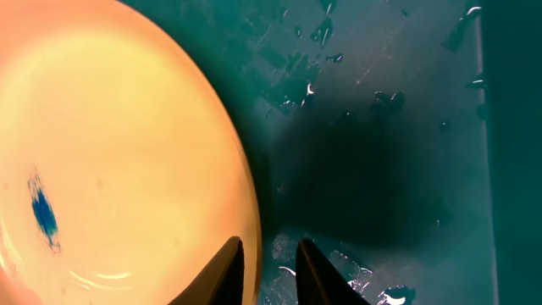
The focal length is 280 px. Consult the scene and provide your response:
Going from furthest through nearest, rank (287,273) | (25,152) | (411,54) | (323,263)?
(25,152)
(287,273)
(411,54)
(323,263)

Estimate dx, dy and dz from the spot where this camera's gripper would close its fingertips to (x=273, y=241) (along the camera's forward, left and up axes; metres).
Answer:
(0.021, -0.002, -0.003)

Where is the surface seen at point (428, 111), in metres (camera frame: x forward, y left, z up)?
(0.096, -0.056, 0.014)

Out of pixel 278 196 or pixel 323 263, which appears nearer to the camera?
pixel 323 263

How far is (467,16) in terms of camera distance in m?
0.089

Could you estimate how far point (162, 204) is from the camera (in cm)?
12.3

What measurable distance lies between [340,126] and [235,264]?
6.1 cm

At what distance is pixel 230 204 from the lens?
0.113 meters

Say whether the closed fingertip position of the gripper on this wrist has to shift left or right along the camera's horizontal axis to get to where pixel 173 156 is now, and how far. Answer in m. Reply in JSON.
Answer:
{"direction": "left", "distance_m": 0.041}

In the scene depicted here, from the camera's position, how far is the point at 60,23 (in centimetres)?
12.2

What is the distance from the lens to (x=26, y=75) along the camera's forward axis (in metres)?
0.131

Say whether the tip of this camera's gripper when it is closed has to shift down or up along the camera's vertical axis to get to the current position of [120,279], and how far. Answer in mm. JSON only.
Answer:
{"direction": "down", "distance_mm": 28}

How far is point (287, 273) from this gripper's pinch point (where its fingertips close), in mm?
28

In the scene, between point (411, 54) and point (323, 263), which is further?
point (411, 54)

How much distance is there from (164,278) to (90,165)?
0.210ft

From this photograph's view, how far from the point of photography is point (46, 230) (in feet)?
0.473

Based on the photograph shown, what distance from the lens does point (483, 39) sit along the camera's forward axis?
3.45 inches

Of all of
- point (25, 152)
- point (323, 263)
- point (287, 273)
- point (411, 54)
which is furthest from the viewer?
point (25, 152)

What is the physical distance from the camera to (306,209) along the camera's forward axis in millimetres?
110

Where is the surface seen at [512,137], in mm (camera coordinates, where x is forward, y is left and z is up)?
(85, -77, 4)

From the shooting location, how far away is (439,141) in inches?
3.76

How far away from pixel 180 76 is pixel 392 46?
82 mm

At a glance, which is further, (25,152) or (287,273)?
(25,152)

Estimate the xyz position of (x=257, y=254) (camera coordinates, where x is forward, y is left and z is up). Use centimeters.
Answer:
(11.6, 0.4, -4.4)

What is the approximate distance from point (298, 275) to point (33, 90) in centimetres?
15.0

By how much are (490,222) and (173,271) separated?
12.8 cm

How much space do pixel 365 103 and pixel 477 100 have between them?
35 millimetres
